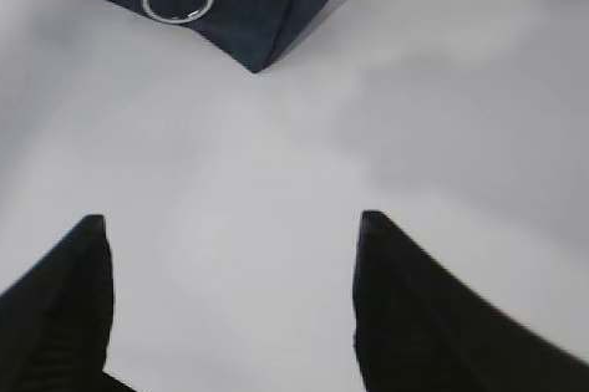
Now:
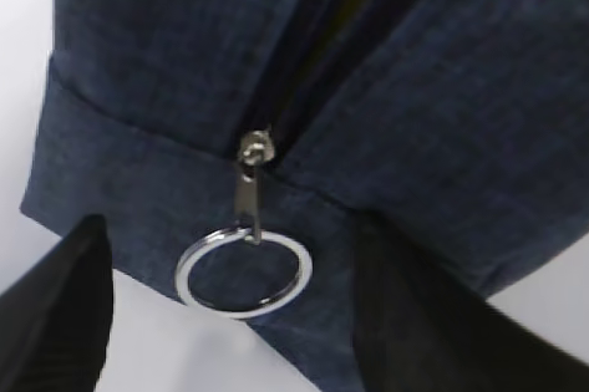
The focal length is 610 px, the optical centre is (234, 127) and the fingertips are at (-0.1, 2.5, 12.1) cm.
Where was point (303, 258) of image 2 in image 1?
out of view
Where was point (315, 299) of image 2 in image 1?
[219, 10]
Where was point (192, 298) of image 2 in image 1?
[152, 13]
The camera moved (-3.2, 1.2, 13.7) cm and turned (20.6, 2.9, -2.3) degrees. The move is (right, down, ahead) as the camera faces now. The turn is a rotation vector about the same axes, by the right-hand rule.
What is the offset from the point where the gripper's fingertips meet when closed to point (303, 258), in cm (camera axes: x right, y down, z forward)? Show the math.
In image 1: out of view, so can't triangulate
Estimated depth ≈ 13.8 cm
Right of the camera = (x − centre x) × depth ÷ focal length = (303 − 234) × 13.8 ÷ 610 = 1.6 cm
Down from the camera = (y − centre y) × depth ÷ focal length = (258 − 127) × 13.8 ÷ 610 = 3.0 cm
Offset = (right, down, depth) − fingertips = (1.6, 3.0, 13.8) − (-0.1, 2.5, 12.1) = (1.7, 0.5, 1.7) cm
Between the fingers? maybe
